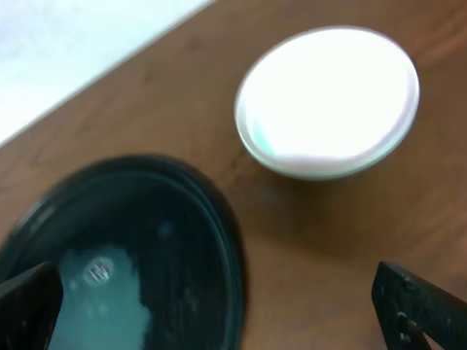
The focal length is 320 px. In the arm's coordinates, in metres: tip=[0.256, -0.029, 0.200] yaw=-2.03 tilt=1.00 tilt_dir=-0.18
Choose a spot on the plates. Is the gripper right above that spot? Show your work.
Plates: pixel (327, 102)
Where the gripper would land: (309, 329)
Gap right in the image ~ 0.051 m
Gap up in the image ~ 0.226 m
Image right, in the arm's axes = (cos(yaw), sin(yaw)) = (cos(-2.03), sin(-2.03)) = (-0.443, -0.896)
Image up, in the arm's axes = (-sin(yaw), cos(yaw)) = (0.896, -0.443)
Move = gap right * image right + gap up * image up = 0.051 * (-0.443, -0.896) + 0.226 * (0.896, -0.443) = (0.180, -0.146) m
Goal = tip + move = (0.256, -0.029) + (0.180, -0.146) = (0.436, -0.175) m
Distance to move = sqrt(0.180**2 + (-0.146)**2) = 0.232 m
Lined up (within 0.02 m)? 0.232 >= 0.02, so no
